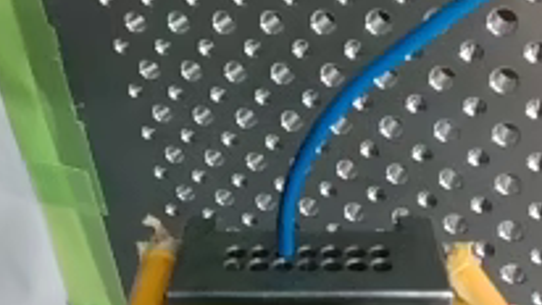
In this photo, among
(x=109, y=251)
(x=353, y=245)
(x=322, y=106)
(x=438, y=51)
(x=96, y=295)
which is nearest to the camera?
(x=353, y=245)

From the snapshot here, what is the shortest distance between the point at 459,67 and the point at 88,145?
0.179 meters

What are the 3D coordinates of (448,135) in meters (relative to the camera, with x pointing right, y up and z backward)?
(0.062, 0.006, -0.274)

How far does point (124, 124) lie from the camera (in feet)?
1.121

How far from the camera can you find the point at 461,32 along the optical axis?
250 millimetres

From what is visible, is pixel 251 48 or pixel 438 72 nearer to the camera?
pixel 438 72

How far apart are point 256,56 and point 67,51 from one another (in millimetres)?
91

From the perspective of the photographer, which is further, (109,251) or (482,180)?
(109,251)

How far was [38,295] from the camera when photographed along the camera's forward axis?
44.8 centimetres

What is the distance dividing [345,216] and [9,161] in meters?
0.180

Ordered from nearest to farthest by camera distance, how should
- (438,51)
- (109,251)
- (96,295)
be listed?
(438,51), (109,251), (96,295)

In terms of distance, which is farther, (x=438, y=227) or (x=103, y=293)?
(x=103, y=293)

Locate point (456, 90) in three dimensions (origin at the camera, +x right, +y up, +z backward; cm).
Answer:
(6.2, 2.1, -26.1)

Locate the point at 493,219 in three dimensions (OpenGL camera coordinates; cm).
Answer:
(8.0, -2.4, -28.2)

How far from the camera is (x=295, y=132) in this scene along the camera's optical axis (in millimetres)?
301

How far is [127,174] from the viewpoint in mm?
358

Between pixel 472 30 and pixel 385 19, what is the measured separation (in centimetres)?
3.0

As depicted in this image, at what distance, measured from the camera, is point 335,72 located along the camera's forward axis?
11.14 inches

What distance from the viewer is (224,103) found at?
309 mm

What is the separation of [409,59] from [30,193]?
22.1 centimetres

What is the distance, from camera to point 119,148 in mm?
351

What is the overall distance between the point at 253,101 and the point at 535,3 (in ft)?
0.366

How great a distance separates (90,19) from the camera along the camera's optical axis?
1.043 ft
